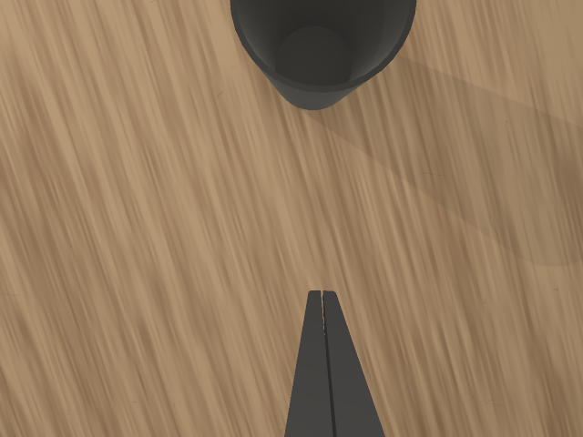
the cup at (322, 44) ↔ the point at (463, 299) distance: 21.7 cm
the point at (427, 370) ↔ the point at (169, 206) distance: 23.5 cm
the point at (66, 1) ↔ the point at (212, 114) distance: 13.2 cm
